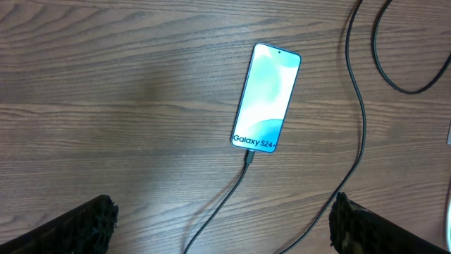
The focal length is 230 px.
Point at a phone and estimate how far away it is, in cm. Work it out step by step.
Pixel: (275, 65)
Endpoints: (253, 150), (279, 48)
Span in pixels = sqrt((279 - 253)**2 + (150 - 48)**2) = 105 px
True span ~ 15.8 cm
Depth = focal length * true span / span in pixels = 230 * 15.8 / 105 = 34.6 cm
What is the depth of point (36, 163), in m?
0.321
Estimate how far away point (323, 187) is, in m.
0.412
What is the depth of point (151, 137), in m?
0.340
